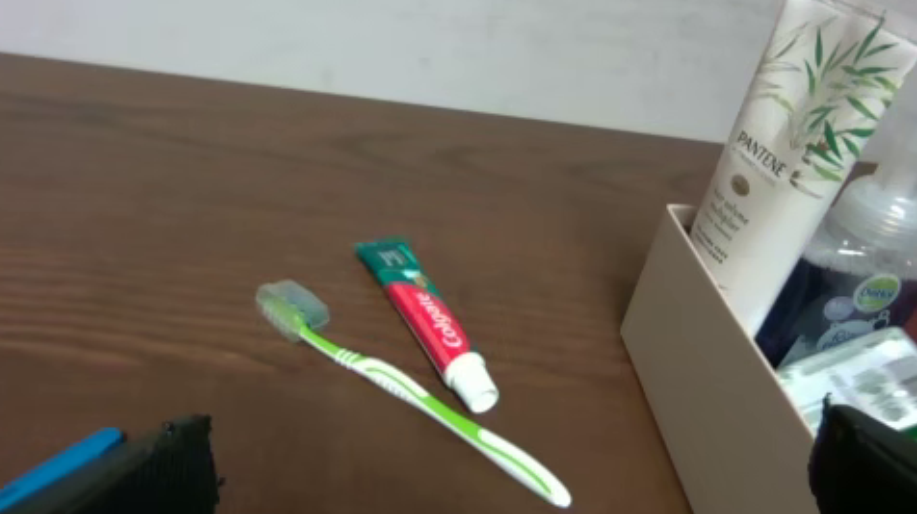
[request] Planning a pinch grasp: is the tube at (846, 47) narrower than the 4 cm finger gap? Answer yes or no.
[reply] No
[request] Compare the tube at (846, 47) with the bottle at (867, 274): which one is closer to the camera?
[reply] Pretty sure it's the tube.
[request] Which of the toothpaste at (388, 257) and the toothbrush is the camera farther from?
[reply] I think the toothpaste.
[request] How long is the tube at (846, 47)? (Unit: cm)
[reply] Around 12.6 cm, longest side.
